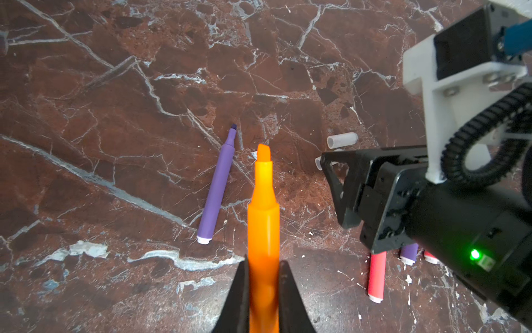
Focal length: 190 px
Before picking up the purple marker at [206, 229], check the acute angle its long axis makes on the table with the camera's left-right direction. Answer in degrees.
approx. 76°
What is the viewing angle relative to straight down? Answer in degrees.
approx. 15°
